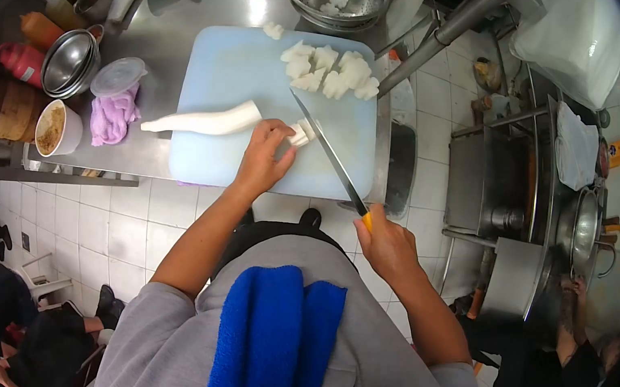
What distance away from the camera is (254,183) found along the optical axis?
1.253ft

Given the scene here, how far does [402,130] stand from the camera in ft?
3.16

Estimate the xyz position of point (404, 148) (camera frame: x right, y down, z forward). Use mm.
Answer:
(382, -173, 935)

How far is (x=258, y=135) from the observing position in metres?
0.39

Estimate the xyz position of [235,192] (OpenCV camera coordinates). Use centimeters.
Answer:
(-11.8, -0.1, 38.4)

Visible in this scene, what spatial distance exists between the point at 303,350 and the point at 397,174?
0.89 m

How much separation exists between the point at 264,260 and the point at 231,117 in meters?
0.24

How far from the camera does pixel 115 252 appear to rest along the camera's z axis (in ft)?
3.88

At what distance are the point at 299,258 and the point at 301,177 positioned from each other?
0.514 feet

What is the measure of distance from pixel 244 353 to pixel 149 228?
4.506ft

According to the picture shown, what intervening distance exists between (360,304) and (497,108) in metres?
1.89

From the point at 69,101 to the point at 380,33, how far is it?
2.629 ft

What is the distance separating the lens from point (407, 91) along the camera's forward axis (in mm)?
854

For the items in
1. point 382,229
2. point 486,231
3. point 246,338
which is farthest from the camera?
point 486,231

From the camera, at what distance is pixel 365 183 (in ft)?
1.52

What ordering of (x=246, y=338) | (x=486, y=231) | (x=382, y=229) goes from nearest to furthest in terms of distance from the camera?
1. (x=246, y=338)
2. (x=382, y=229)
3. (x=486, y=231)

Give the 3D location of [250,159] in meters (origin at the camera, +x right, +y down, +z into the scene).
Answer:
(-0.095, -0.055, 0.388)

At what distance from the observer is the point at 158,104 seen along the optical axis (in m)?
0.46

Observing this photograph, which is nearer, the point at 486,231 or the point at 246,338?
the point at 246,338

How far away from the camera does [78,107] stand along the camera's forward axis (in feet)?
1.25

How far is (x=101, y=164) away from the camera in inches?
16.49
